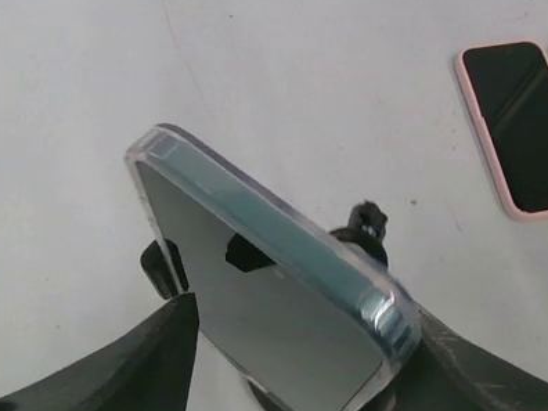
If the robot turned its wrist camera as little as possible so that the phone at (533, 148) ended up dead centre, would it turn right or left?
right
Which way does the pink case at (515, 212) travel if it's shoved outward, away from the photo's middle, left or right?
right
